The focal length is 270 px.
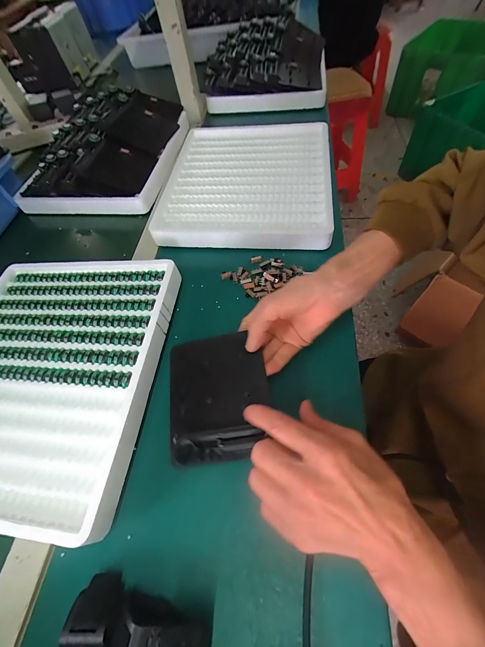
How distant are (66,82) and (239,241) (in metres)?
1.016

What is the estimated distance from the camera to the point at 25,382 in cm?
32.6

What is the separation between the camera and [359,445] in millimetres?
212

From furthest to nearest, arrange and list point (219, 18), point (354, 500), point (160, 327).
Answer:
point (219, 18), point (160, 327), point (354, 500)

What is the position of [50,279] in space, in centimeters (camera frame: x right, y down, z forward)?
(-29.5, -6.7, 41.6)

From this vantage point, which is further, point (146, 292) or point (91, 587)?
point (146, 292)

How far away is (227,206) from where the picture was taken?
1.514 feet

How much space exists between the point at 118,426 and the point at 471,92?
2.447 metres

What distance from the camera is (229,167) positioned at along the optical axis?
527mm

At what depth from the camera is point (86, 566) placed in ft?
0.804

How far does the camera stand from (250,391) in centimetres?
28.5

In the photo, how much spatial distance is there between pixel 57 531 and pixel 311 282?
0.315 meters

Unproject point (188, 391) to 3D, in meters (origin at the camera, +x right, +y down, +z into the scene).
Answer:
(-0.060, 0.075, 0.298)

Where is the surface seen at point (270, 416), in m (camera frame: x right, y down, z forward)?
(0.023, 0.076, 0.221)

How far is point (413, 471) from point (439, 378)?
5.65 inches

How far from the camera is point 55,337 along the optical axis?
1.156 feet

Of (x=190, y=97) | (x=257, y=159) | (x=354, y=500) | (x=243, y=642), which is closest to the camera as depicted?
(x=354, y=500)

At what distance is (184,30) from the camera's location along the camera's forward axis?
55.1 centimetres

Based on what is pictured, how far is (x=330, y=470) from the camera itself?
0.182 m

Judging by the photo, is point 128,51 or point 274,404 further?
point 128,51

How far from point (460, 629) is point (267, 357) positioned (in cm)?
22.8

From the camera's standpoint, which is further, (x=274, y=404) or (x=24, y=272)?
(x=24, y=272)

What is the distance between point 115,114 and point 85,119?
0.088m
